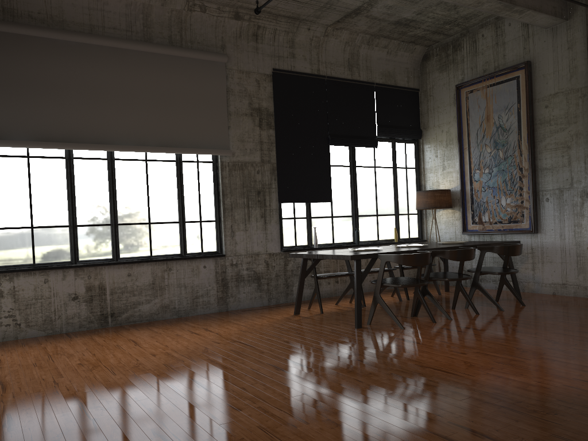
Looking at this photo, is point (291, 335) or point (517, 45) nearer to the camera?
point (291, 335)

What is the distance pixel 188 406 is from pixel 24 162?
16.9ft

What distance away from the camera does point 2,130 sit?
23.5ft

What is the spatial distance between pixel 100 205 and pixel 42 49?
241 centimetres

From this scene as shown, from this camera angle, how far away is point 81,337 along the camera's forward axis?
7.17 meters

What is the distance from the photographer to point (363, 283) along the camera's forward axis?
10.6m

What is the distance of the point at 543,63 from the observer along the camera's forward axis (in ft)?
29.6

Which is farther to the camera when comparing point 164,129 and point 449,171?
point 449,171

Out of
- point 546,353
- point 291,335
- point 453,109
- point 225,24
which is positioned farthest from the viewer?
point 453,109

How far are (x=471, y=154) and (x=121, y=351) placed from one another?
770 centimetres

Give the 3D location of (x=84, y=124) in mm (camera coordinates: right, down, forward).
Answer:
(-3189, -1711, 7734)

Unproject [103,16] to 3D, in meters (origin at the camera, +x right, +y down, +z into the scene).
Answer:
(-2.98, -3.43, 7.93)

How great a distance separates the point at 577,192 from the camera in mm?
8605

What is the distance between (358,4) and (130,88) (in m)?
4.18

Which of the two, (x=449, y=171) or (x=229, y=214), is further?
(x=449, y=171)

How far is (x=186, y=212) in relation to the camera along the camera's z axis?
871 centimetres

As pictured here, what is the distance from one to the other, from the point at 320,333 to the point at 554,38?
6627mm

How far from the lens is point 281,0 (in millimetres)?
8605

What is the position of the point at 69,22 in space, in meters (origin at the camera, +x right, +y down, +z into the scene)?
(-3.38, -3.24, 7.68)

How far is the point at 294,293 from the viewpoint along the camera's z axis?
9.70 m

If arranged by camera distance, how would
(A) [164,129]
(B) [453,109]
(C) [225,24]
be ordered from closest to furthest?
1. (A) [164,129]
2. (C) [225,24]
3. (B) [453,109]

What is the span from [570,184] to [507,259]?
181 cm

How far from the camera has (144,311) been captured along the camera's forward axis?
8210 millimetres
